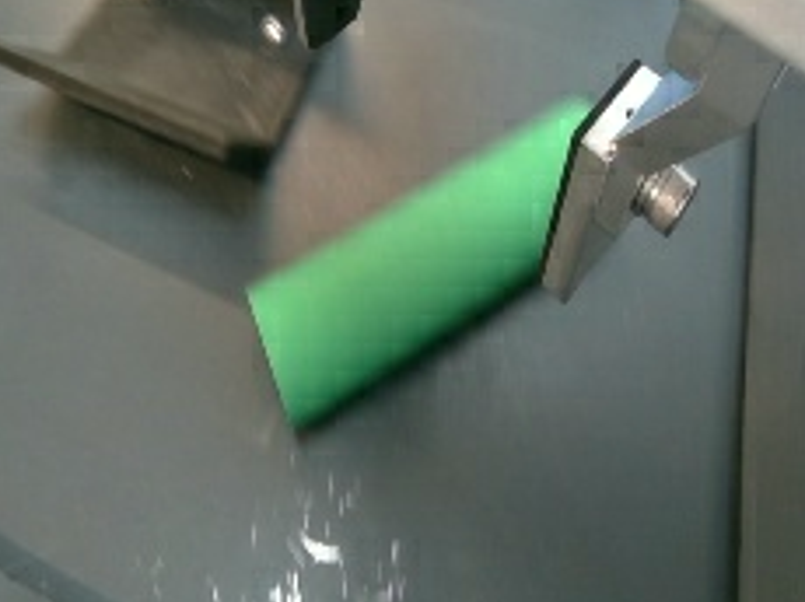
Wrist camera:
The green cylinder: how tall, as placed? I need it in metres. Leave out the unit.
0.03

